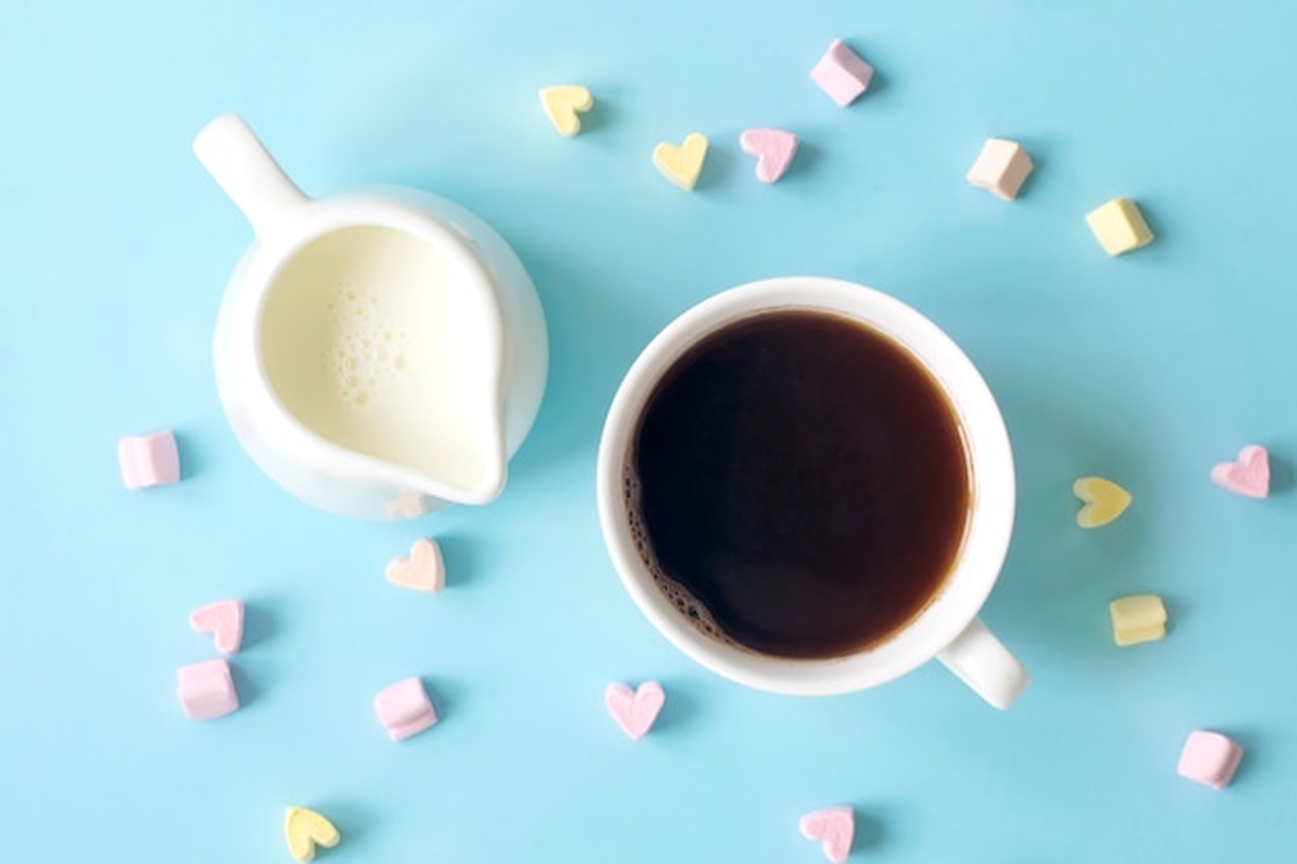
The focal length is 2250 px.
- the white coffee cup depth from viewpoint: 48.2 centimetres.
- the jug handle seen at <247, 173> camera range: 48.0 centimetres.
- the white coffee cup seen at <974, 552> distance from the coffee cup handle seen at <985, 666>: 2.7 centimetres.
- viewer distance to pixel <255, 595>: 52.8 centimetres.
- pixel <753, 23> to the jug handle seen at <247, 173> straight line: 12.4 centimetres.
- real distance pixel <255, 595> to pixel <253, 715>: 2.8 centimetres.
